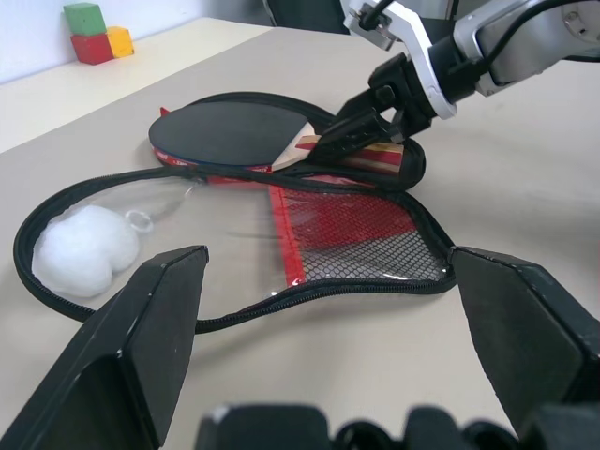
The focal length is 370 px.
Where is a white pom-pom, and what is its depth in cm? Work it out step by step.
Location: (80, 250)
Edge pixels: (54, 223), (111, 277)
Apparent size = sqrt((111 - 54)**2 + (277 - 223)**2) = 79 px
Physical size ~ 4.6 cm
Distance = focal length * physical size / apparent size = 370 * 4.6 / 79 = 21.5 cm
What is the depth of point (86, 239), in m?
0.217
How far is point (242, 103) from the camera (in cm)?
43.1
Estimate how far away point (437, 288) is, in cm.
21.3
